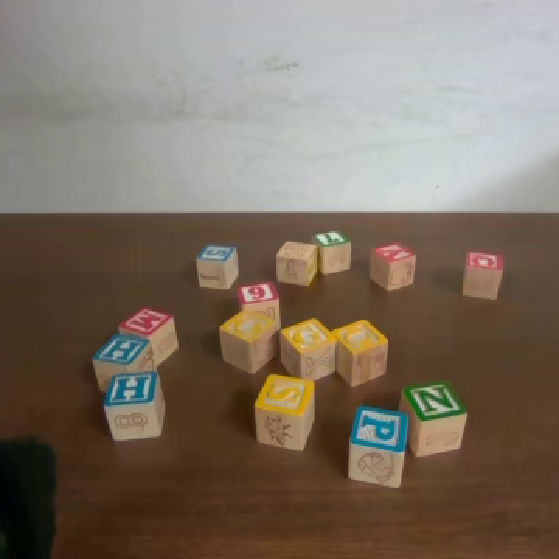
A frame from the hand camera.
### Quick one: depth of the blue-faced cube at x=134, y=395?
Looks like 12.1 in.

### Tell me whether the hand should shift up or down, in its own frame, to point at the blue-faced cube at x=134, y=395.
Move the gripper down.

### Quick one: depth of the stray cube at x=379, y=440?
Looks like 10.9 in.

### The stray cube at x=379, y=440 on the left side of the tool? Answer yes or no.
No.

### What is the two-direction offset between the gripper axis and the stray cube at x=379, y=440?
Shift 1.7 in to the right and 5.1 in down.

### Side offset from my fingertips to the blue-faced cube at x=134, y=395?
Should be 4.0 in to the left.

